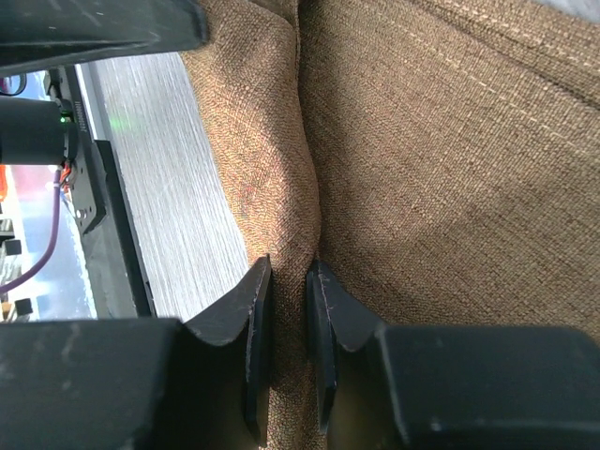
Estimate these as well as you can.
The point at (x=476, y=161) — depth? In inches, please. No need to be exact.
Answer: about 4 inches
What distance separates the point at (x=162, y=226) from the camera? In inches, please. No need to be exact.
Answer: about 10 inches
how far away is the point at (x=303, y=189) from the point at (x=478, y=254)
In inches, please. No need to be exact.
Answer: about 2 inches
